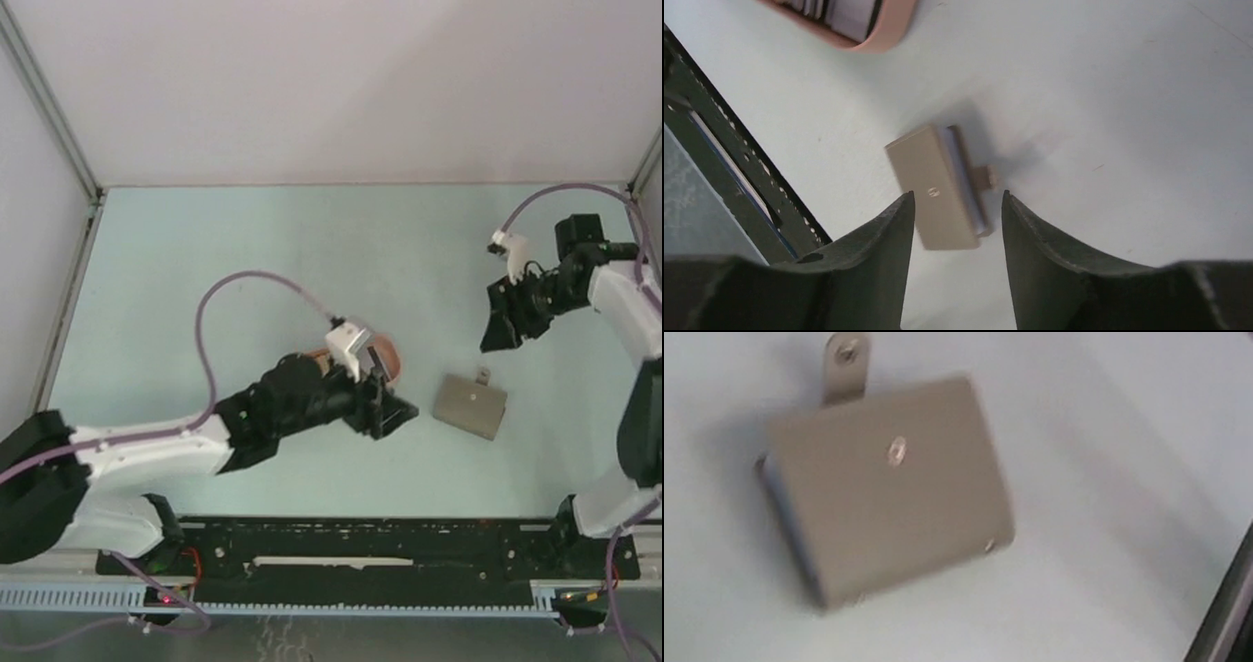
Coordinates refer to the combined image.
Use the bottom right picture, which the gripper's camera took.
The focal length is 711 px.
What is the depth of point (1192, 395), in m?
0.488
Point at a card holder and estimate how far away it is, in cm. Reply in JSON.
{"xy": [887, 512], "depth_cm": 29.8}
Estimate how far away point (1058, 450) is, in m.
0.403
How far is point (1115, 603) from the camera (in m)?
0.385
